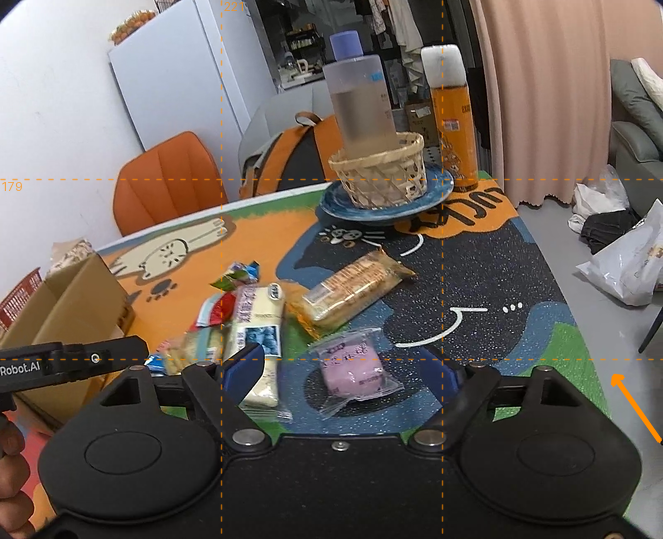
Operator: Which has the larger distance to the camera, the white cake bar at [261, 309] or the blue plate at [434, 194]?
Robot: The blue plate.
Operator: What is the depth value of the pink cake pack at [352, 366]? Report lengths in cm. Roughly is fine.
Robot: Roughly 19 centimeters.
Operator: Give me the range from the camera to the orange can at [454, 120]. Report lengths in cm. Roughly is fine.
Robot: Roughly 31 centimeters.
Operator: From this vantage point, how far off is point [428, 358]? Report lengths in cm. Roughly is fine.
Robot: Roughly 12 centimeters.
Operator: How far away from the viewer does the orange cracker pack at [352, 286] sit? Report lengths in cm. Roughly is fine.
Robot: Roughly 25 centimeters.
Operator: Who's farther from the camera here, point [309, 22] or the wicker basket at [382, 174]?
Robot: Point [309, 22].
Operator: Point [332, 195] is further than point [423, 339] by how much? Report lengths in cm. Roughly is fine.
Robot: Roughly 16 centimeters.
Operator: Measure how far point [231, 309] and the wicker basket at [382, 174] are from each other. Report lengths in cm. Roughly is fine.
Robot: Roughly 20 centimeters.
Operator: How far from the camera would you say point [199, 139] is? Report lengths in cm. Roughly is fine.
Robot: Roughly 101 centimeters.
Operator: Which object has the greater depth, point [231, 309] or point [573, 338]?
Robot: Point [231, 309].
